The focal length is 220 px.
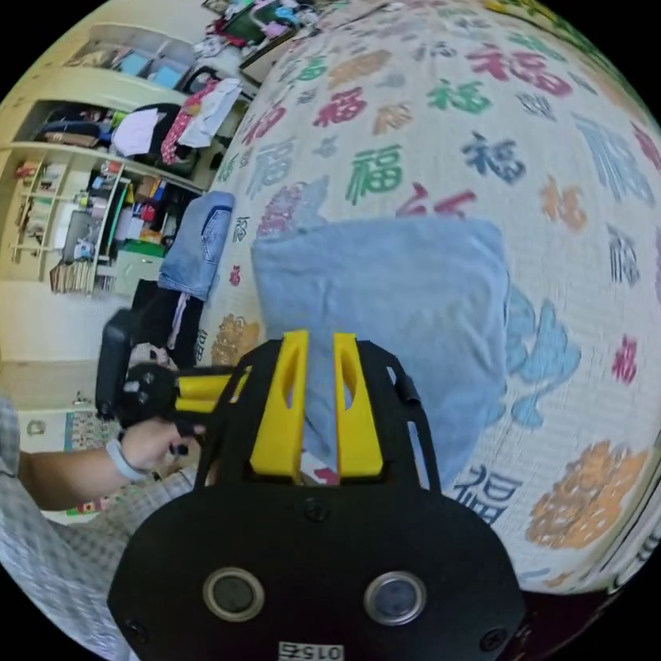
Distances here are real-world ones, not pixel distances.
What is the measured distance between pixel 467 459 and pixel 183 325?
697mm

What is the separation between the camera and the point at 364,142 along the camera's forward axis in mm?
297

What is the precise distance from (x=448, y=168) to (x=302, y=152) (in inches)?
11.94

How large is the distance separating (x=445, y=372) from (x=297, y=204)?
0.358m

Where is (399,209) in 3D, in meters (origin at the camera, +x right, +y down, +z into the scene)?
(0.091, -0.157, 0.262)

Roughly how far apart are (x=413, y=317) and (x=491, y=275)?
9.7 centimetres

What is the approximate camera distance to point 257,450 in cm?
6.1

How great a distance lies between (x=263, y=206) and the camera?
0.428 m

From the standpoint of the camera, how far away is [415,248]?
24.6 centimetres

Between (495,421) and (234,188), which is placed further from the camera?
(234,188)

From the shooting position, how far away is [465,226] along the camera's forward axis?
213 millimetres

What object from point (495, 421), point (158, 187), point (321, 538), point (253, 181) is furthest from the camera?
point (158, 187)

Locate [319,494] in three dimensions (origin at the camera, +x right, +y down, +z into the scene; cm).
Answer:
(-0.3, 4.1, 4.7)

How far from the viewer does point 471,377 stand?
20.3cm

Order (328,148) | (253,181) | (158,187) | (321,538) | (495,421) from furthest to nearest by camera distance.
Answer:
(158,187) → (253,181) → (328,148) → (495,421) → (321,538)

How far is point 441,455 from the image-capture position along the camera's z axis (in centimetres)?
20.9

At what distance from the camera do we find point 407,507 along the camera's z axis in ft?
0.142

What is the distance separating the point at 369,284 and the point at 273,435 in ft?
0.761

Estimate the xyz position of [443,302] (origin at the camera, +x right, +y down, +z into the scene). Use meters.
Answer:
(0.120, -0.030, 0.222)

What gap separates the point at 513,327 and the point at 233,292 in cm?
50.3

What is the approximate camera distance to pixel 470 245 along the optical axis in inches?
8.24

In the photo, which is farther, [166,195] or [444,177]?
[166,195]

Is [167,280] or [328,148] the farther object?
[167,280]
